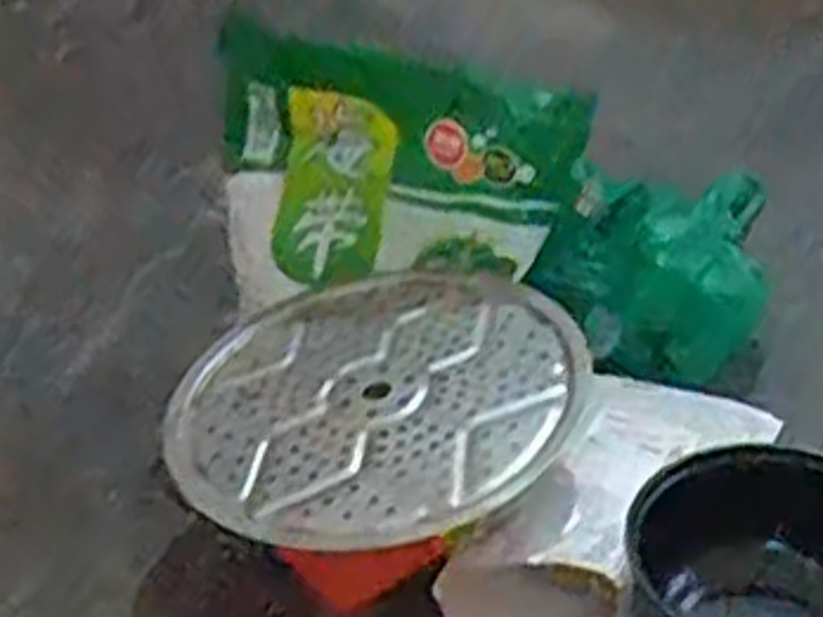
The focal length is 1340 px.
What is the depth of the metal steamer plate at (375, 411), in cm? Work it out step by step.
Edges: (163, 464), (592, 364)
Physical size ~ 29.2 cm
Size in the image = sqrt((592 - 163)**2 + (464 - 364)**2) = 441 px
Distance = focal length * physical size / size in the image = 1340 * 29.2 / 441 = 88.7 cm
